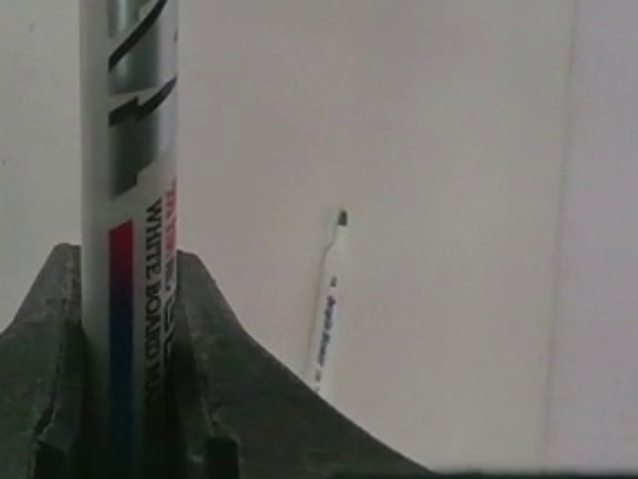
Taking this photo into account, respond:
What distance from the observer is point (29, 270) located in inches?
12.63

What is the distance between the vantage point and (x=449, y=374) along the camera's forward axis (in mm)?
575

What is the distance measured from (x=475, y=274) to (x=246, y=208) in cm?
21.6

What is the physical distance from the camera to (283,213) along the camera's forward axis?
0.43m

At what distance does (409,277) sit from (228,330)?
1.375 ft

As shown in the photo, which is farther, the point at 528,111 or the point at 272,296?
the point at 528,111

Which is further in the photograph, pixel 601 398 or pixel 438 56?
pixel 601 398

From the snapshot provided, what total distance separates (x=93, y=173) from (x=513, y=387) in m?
0.58

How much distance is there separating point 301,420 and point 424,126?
442 millimetres

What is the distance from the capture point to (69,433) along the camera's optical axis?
8.4 cm

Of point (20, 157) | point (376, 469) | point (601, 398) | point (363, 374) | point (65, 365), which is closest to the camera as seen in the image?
point (376, 469)

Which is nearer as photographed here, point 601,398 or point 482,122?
point 482,122

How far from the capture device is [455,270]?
56.6 cm

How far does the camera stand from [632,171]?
652 millimetres

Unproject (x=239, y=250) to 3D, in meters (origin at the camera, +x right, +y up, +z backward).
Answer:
(-0.035, -0.005, -0.411)

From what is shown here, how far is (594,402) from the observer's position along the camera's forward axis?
27.01 inches

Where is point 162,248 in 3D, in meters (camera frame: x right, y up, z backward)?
(-0.017, -0.001, -0.099)

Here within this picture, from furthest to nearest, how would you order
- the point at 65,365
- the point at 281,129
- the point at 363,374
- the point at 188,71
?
1. the point at 363,374
2. the point at 281,129
3. the point at 188,71
4. the point at 65,365

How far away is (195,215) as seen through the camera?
0.39 m

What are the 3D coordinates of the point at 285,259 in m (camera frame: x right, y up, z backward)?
(-0.017, -0.009, -0.438)

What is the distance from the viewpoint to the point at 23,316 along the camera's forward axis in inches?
4.29

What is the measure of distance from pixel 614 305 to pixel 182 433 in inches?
23.99

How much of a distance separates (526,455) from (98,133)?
2.036ft
